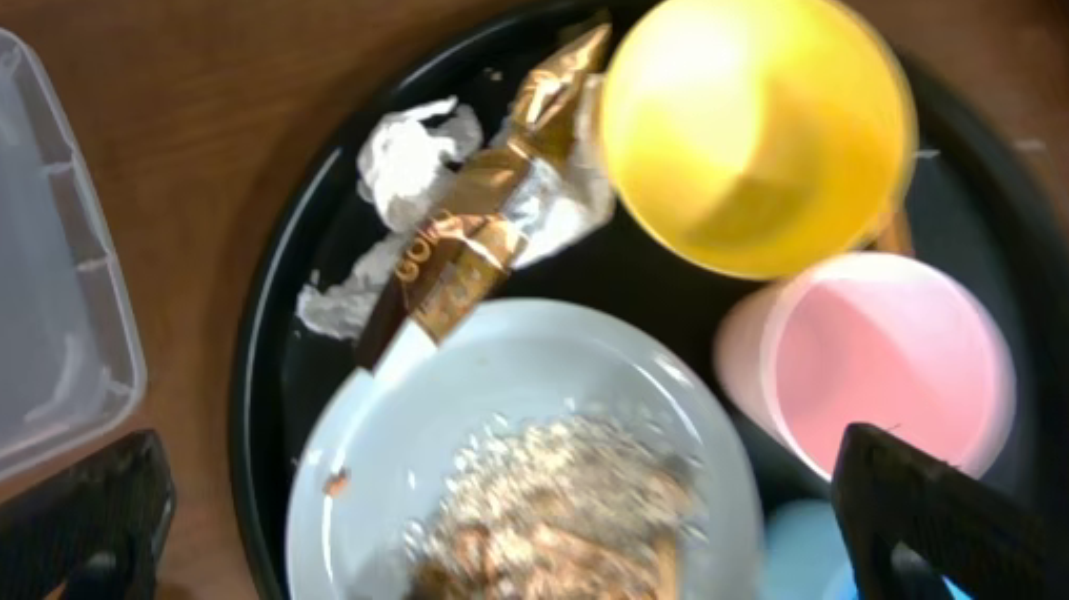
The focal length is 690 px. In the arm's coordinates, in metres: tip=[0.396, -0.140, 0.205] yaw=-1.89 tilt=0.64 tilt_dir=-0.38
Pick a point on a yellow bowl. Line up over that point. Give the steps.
Yellow bowl: at (756, 127)
Going straight down, the gripper lands at: (487, 386)
Gap right in the image ≈ 0.117 m
Gap up in the image ≈ 0.114 m
Image right, in the arm's axes = (cos(yaw), sin(yaw)) = (cos(-1.89), sin(-1.89)) = (-0.314, -0.949)
Image up, in the arm's axes = (-sin(yaw), cos(yaw)) = (0.949, -0.314)
Move = gap right · image right + gap up · image up = 0.117 · (-0.314, -0.949) + 0.114 · (0.949, -0.314) = (0.071, -0.147) m
New position = tip + move = (0.396, -0.140) + (0.071, -0.147) = (0.467, -0.287) m
Length of the move = √(0.071² + (-0.147)²) = 0.163 m
Lined up before moving (within 0.02 m)? 0.163 ≥ 0.02, so no
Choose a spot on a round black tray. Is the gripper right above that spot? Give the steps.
Round black tray: at (981, 217)
Going straight down, the gripper lands at: (487, 386)
Gap right in the image ≈ 0.223 m
Gap up in the image ≈ 0.075 m
Image right, in the arm's axes = (cos(yaw), sin(yaw)) = (cos(-1.89), sin(-1.89)) = (-0.314, -0.949)
Image up, in the arm's axes = (-sin(yaw), cos(yaw)) = (0.949, -0.314)
Move = gap right · image right + gap up · image up = 0.223 · (-0.314, -0.949) + 0.075 · (0.949, -0.314) = (0.001, -0.235) m
New position = tip + move = (0.396, -0.140) + (0.001, -0.235) = (0.397, -0.375) m
Length of the move = √(0.001² + (-0.235)²) = 0.235 m
Lined up (within 0.02 m)? 0.235 ≥ 0.02, so no
